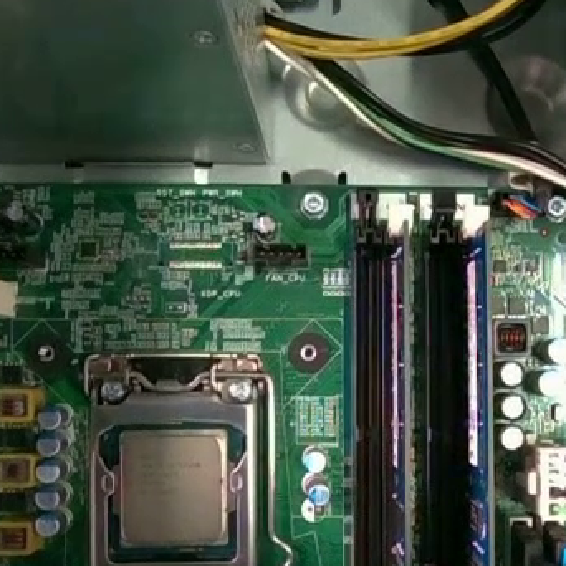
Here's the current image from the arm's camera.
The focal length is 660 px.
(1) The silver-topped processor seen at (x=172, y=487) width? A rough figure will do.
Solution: 0.03 meters
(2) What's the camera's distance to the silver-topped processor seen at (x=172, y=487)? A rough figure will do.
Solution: 0.18 meters
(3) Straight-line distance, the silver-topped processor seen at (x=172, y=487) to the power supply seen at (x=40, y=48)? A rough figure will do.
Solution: 0.11 meters
